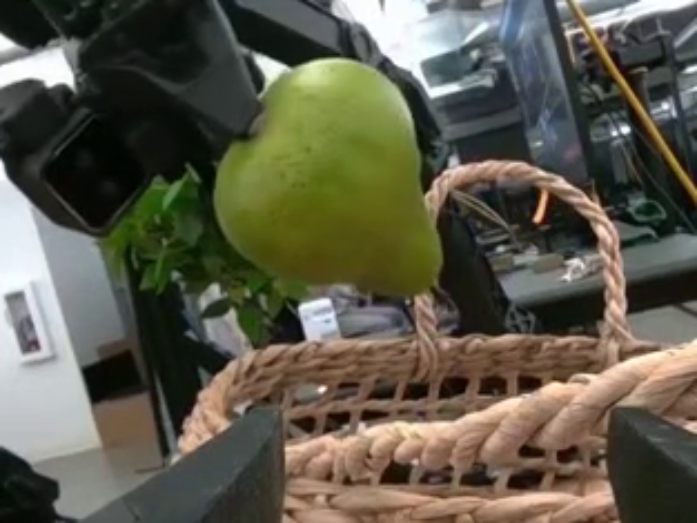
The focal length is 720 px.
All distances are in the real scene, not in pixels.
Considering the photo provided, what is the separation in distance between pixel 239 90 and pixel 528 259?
4.237 feet

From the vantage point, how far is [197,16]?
11.45 inches

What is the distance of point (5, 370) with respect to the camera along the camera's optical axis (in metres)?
5.441

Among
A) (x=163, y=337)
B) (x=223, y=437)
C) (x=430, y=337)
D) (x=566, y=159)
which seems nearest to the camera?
(x=223, y=437)

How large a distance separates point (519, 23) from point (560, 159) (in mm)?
256

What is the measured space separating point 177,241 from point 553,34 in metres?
0.661

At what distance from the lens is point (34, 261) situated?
546.6 centimetres

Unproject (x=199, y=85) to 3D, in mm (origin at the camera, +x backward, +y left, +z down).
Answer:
(-275, 54, -64)

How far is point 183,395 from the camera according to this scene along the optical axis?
781mm

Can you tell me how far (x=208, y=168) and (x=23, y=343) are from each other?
5646 millimetres

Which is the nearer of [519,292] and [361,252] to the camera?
[361,252]

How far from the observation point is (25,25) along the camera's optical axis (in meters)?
0.361

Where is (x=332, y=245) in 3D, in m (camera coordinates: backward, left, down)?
(-0.262, 0.005, -0.005)

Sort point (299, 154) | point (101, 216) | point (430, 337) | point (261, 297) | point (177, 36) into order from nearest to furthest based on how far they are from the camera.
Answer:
point (299, 154), point (177, 36), point (101, 216), point (430, 337), point (261, 297)

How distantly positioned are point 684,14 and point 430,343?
5.776 metres

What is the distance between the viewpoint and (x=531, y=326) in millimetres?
719

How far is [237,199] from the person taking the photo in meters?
0.261

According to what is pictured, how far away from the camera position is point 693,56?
5333 mm

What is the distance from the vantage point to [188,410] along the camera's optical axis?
2.585 ft

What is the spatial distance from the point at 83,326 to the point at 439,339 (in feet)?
18.092

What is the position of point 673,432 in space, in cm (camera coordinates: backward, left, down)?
(-9.1, -4.3, 2.2)

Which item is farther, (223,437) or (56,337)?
(56,337)

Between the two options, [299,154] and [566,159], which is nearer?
[299,154]
